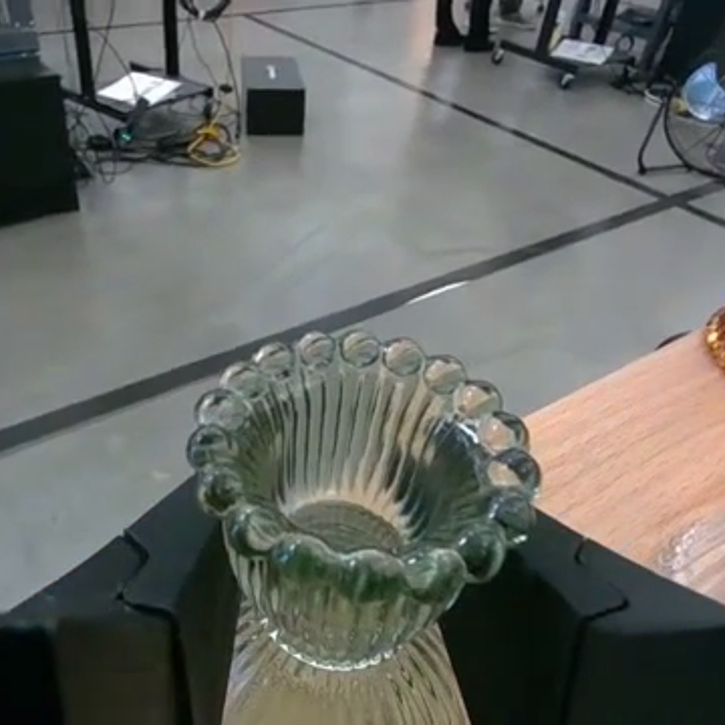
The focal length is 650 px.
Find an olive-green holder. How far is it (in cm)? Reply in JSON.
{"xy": [359, 502], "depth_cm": 9.0}
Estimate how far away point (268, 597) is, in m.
0.08
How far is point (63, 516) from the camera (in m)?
1.36
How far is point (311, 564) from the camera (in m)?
0.07
